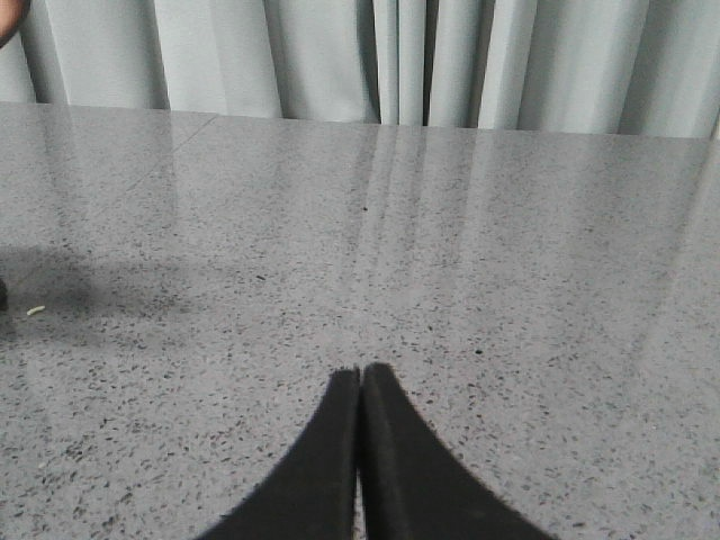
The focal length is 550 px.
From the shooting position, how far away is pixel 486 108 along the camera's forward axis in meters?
0.651

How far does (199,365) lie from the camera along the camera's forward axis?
240 millimetres

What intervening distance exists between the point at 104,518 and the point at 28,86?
2.058 feet

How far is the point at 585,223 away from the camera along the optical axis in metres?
0.398

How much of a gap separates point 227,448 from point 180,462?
0.016 meters

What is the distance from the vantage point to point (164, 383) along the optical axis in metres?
0.229

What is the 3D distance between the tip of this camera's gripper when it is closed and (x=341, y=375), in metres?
0.014

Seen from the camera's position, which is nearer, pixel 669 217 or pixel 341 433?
pixel 341 433

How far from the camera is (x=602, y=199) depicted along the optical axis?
444mm

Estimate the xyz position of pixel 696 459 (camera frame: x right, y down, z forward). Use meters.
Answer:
(0.123, 0.074, 0.205)

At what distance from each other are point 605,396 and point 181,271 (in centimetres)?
22.5

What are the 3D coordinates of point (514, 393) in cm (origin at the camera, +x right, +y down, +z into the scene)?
(6.3, 5.7, 23.3)

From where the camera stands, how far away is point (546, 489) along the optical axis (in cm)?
19.0

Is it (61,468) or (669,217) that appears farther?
(669,217)

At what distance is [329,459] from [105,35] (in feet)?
2.174

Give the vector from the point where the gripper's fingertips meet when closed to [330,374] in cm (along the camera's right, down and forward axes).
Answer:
(-1.5, 1.8, 12.2)

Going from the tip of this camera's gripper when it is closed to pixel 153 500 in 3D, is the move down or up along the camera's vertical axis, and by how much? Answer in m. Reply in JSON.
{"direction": "down", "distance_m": 0.047}

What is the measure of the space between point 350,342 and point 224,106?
0.463 metres

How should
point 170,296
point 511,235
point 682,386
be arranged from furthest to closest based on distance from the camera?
point 511,235
point 170,296
point 682,386

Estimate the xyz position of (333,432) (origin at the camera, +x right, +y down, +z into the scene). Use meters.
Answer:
(-0.005, 0.027, 0.086)

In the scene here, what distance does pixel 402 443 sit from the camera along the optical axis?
0.082 meters

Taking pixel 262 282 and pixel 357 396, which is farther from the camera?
pixel 262 282

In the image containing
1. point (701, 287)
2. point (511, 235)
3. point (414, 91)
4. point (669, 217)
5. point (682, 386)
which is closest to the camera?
point (682, 386)

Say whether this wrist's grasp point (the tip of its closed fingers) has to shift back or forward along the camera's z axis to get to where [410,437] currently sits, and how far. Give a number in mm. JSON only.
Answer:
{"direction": "back", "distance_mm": 33}

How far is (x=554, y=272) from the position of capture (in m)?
0.329

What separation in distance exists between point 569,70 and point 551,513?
56.8 cm

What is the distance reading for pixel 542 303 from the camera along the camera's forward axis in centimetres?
29.8
